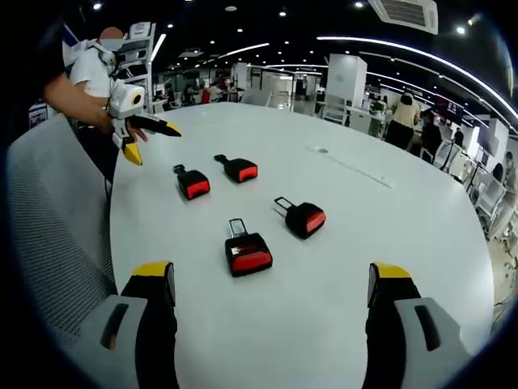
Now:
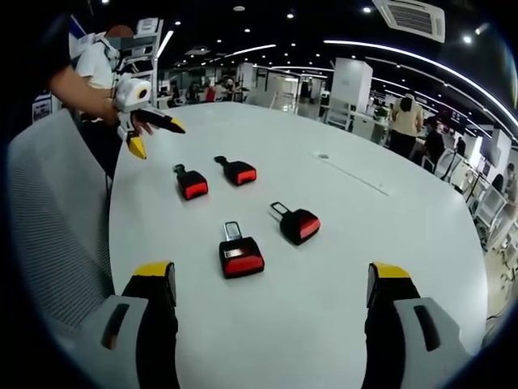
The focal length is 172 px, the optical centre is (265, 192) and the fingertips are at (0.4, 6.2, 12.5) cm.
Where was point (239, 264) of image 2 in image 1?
[246, 260]
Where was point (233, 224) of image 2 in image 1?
[238, 221]
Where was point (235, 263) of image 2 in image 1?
[242, 260]
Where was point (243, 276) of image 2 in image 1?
[250, 273]
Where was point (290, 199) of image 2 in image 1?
[293, 194]
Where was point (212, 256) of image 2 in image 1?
[218, 254]
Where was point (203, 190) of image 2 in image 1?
[205, 188]
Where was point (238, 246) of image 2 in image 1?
[244, 243]
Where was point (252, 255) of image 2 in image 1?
[259, 251]
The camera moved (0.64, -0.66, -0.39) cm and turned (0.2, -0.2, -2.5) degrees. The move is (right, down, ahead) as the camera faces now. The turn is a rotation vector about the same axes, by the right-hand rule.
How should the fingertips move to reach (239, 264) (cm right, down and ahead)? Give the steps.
Match in image 1: (246, 260)
Lens distortion: small
With the camera's turn undone = (246, 260) rotated by (-0.2, 0.2, 2.5) degrees = (244, 260)
Disparity in x = 244 - 239 = 5 px, too small to triangulate
Depth by eye ~ 18.7 cm
Right of the camera ~ -3.0 cm
Down from the camera ~ 8.4 cm
Offset = (right, down, depth) - fingertips = (-3.0, 8.4, 18.7) - (0.4, 6.2, 12.5) = (-3.4, 2.2, 6.2) cm
Would closing now pinch that exact spot? no
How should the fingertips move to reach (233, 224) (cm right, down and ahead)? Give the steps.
Match in image 1: (238, 221)
Lens distortion: small
With the camera's turn undone = (238, 221) rotated by (-0.2, 0.2, 2.5) degrees = (237, 220)
Disparity in x = 237 - 233 = 4 px, too small to triangulate
Depth by eye ~ 25.7 cm
Right of the camera ~ -4.9 cm
Down from the camera ~ 5.0 cm
Offset = (right, down, depth) - fingertips = (-4.9, 5.0, 25.7) - (0.4, 6.2, 12.5) = (-5.3, -1.2, 13.2) cm
Would closing now pinch that exact spot? no
